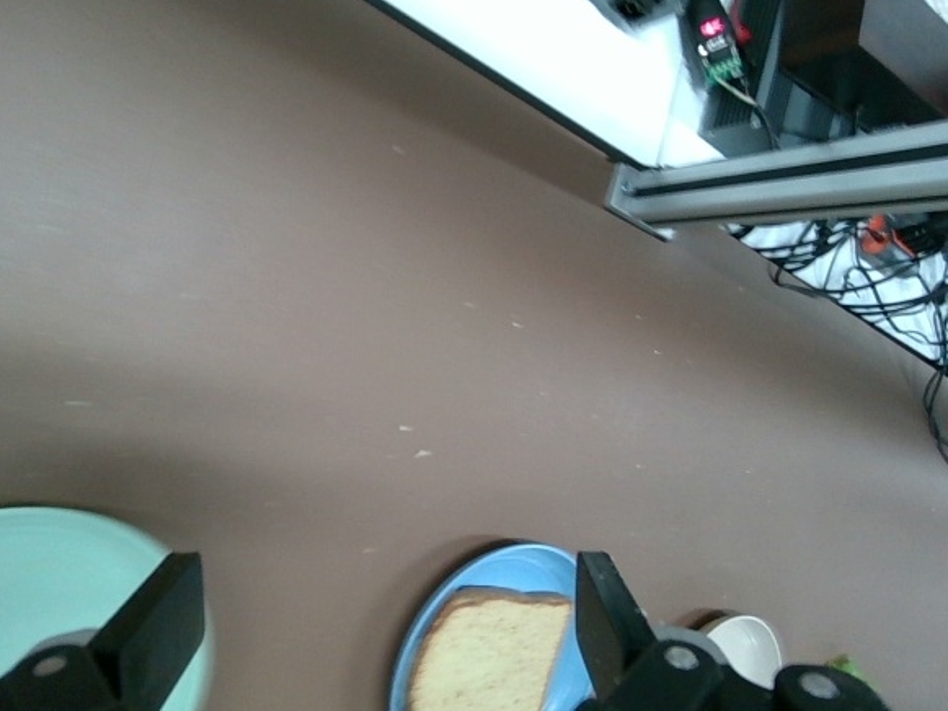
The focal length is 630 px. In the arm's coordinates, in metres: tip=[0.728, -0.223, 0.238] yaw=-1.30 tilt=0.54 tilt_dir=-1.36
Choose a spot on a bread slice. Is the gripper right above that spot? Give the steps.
Bread slice: at (493, 641)
Where the gripper would land: (203, 396)
Gap right in the picture: about 0.189 m
Gap up in the picture: about -0.208 m
Picture right, in the arm's axes = (cos(yaw), sin(yaw)) = (cos(-1.30), sin(-1.30)) = (0.267, -0.964)
Picture up, in the arm's axes = (-sin(yaw), cos(yaw)) = (0.964, 0.267)
Move = gap right * picture right + gap up * picture up = 0.189 * (0.267, -0.964) + (-0.208) * (0.964, 0.267) = (-0.150, -0.238) m
Goal = tip + move = (0.728, -0.223) + (-0.150, -0.238) = (0.578, -0.461) m
Length of the move = sqrt((-0.150)^2 + (-0.238)^2) = 0.281 m
Lined up (within 0.02 m)? 0.281 >= 0.02, so no
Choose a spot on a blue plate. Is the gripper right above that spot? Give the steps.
Blue plate: at (532, 565)
Where the gripper would land: (203, 396)
Gap right in the picture: about 0.240 m
Gap up in the picture: about -0.168 m
Picture right, in the arm's axes = (cos(yaw), sin(yaw)) = (cos(-1.30), sin(-1.30)) = (0.267, -0.964)
Picture up, in the arm's axes = (-sin(yaw), cos(yaw)) = (0.964, 0.267)
Move = gap right * picture right + gap up * picture up = 0.240 * (0.267, -0.964) + (-0.168) * (0.964, 0.267) = (-0.098, -0.276) m
Goal = tip + move = (0.728, -0.223) + (-0.098, -0.276) = (0.630, -0.499) m
Length of the move = sqrt((-0.098)^2 + (-0.276)^2) = 0.293 m
Lined up (within 0.02 m)? 0.293 >= 0.02, so no
